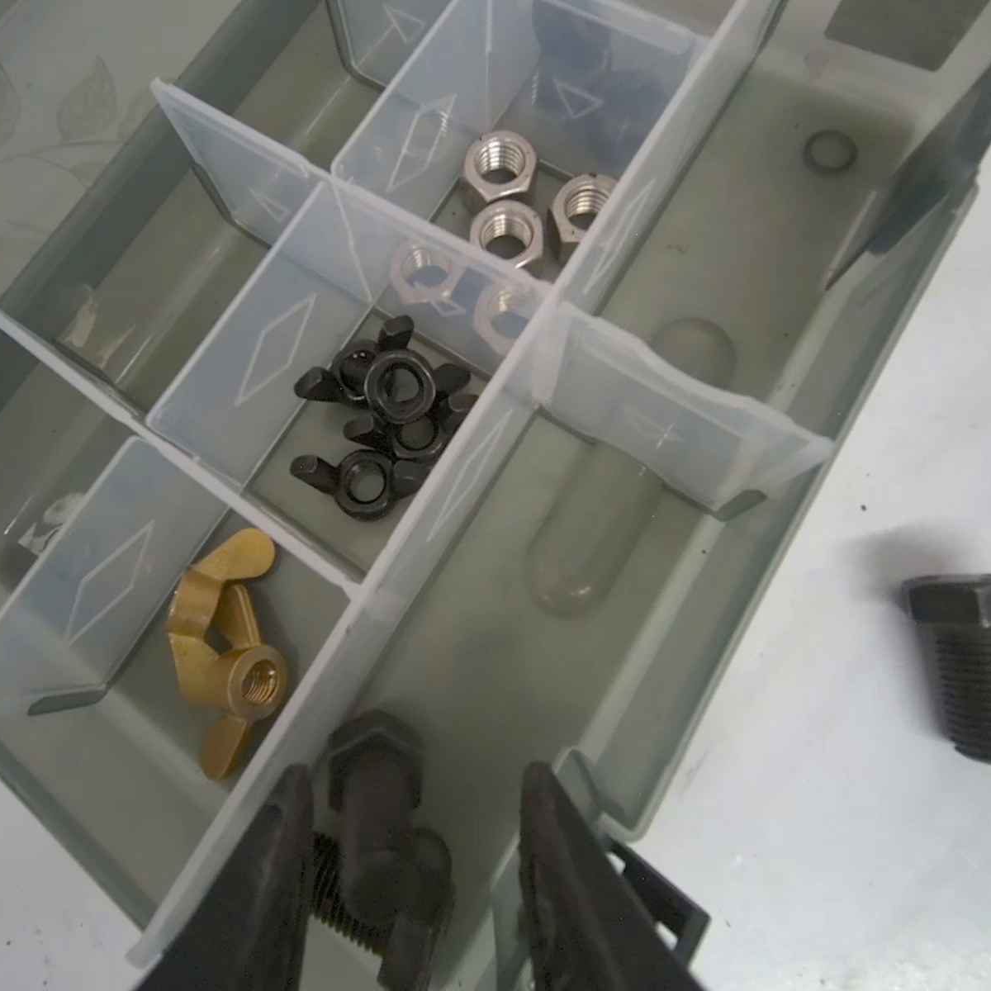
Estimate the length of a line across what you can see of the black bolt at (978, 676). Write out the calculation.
True span ≈ 4.1 cm
Opposite edges: (975, 574), (981, 759)
Apparent span = √((981 - 975)² + (759 - 574)²) = 185 px
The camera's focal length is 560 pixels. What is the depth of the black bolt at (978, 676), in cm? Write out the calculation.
Depth = focal length · true span / apparent span = 560 · 4.1 / 185 = 12.4 cm
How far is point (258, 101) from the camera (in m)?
0.189
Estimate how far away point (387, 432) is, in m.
0.168
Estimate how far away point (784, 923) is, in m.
0.137
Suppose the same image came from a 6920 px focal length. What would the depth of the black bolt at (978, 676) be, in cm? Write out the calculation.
Depth = focal length · true span / apparent span = 6920 · 4.1 / 185 = 153.4 cm
